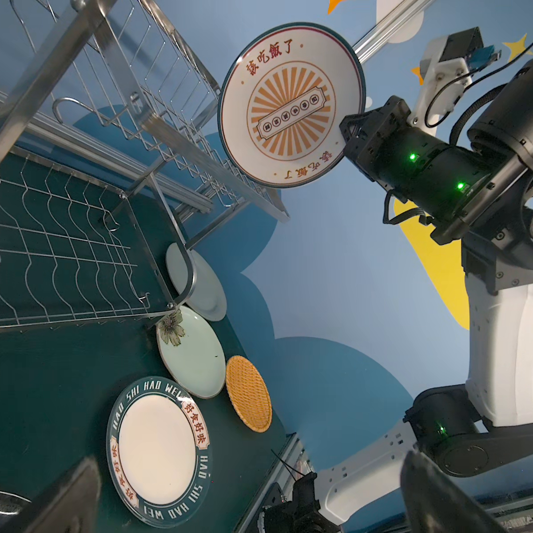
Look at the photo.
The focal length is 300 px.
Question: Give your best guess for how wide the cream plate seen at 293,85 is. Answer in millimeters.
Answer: Around 162 millimeters across.

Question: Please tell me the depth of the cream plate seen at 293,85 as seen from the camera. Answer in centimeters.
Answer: The camera is 40.3 centimeters from the cream plate seen at 293,85.

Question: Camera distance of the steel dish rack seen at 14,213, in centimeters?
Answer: Roughly 43.0 centimeters.

